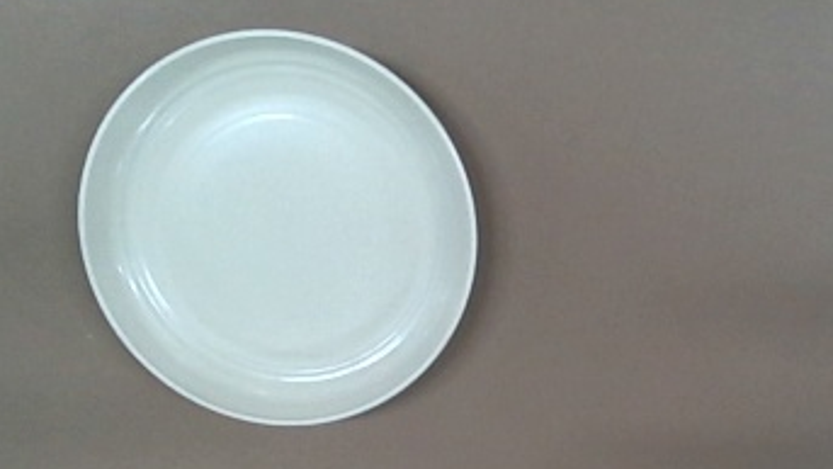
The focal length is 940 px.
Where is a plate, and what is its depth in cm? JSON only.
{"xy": [278, 212], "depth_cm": 48.3}
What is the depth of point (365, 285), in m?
0.49
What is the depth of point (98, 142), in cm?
45.1
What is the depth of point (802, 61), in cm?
46.1
